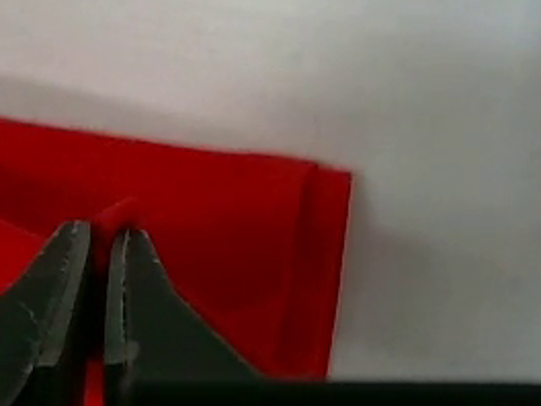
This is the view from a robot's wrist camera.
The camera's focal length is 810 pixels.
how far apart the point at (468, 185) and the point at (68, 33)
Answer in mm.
118 mm

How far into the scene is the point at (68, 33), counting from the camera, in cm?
22.7 cm

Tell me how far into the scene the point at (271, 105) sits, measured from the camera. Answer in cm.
22.3 cm

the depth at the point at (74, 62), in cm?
22.9 cm

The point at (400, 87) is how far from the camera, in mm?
215 mm

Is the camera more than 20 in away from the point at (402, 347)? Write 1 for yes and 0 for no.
0

